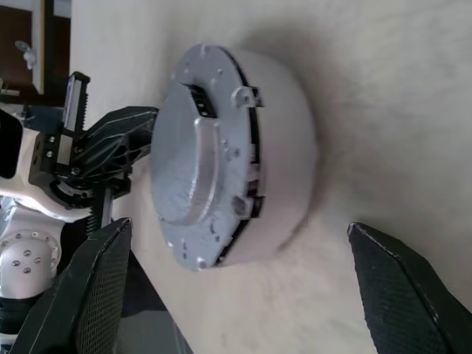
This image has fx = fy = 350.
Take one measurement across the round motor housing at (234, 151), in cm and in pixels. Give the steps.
Physical size ~ 6.6 cm
Opposite edges: (234, 51), (234, 262)
Size in pixels = 262 - 51 = 211 px
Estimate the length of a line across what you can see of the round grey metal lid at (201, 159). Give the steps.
Physical size ~ 7.5 cm
Opposite edges: (198, 269), (205, 46)
Size in pixels = sqrt((205 - 198)**2 + (269 - 46)**2) = 223 px
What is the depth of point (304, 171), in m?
0.106
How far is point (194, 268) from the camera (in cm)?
12.1
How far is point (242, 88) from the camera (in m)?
0.093
